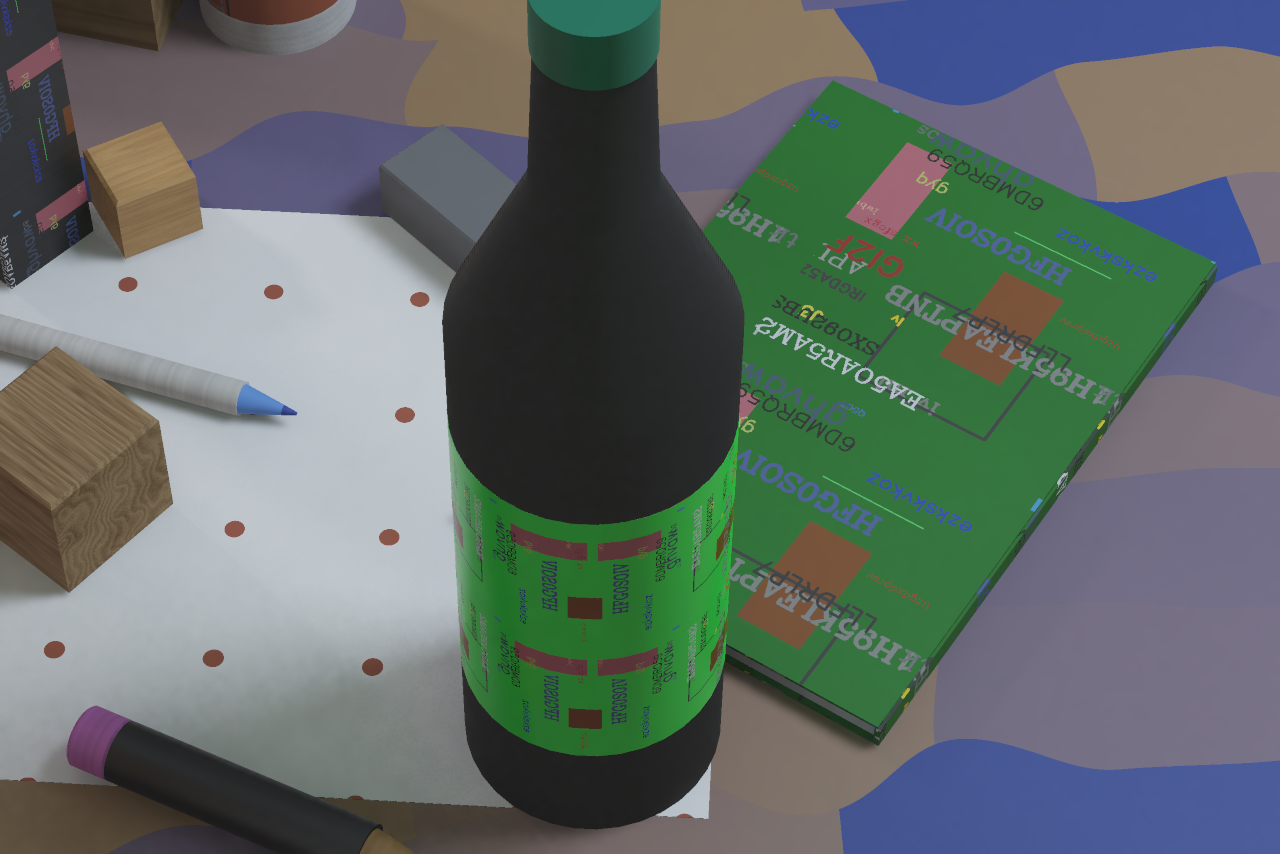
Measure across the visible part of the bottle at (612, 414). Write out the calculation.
Real span ≈ 7.4 cm
Edges: (447, 414), (738, 414)
Span in pixels = 738 − 447 = 291 px
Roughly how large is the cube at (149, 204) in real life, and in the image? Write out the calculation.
Real span ≈ 3.8 cm
Edges: (123, 136), (164, 243)
Span in pixels = √((164 − 123)² + (243 − 136)²) = 115 px
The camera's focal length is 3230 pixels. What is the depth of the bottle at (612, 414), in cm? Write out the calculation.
Depth = focal length × real span / span in pixels = 3230 × 7.4 / 291 = 82.1 cm
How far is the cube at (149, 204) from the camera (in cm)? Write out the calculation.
Depth = focal length × real span / span in pixels = 3230 × 3.8 / 115 = 106.7 cm
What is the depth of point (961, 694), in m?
0.966
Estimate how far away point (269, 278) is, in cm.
106.1
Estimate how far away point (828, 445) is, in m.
1.010
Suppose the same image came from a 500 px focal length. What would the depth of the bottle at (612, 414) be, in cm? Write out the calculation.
Depth = focal length × real span / span in pixels = 500 × 7.4 / 291 = 12.7 cm
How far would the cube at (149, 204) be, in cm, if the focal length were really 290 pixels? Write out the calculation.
Depth = focal length × real span / span in pixels = 290 × 3.8 / 115 = 9.6 cm
